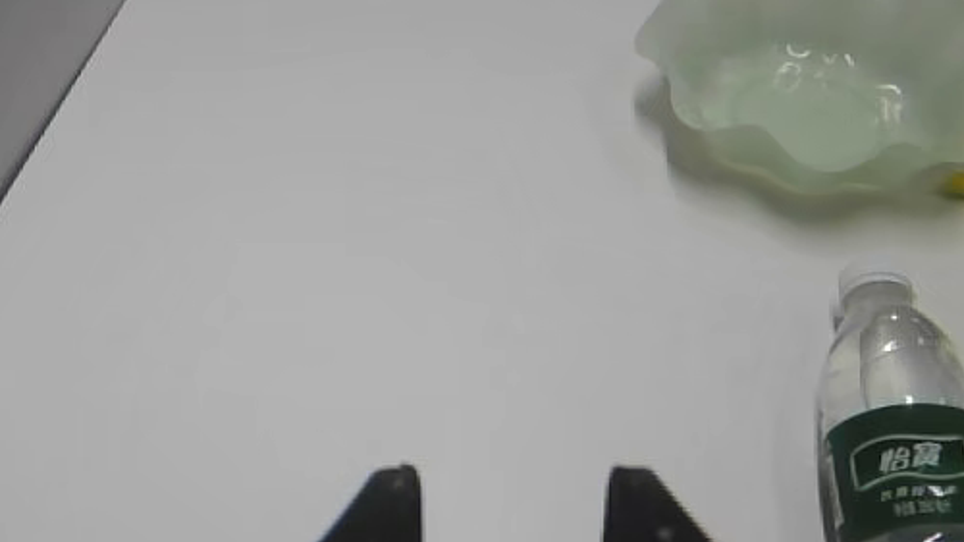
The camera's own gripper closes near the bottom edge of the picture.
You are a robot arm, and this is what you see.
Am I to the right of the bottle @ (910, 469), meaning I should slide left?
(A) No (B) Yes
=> (A) No
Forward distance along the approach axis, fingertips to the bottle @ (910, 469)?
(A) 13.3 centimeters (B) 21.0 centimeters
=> (B) 21.0 centimeters
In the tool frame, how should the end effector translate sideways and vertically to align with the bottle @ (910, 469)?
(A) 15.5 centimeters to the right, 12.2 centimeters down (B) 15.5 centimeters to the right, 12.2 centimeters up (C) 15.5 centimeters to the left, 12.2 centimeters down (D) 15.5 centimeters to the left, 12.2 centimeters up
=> (A) 15.5 centimeters to the right, 12.2 centimeters down
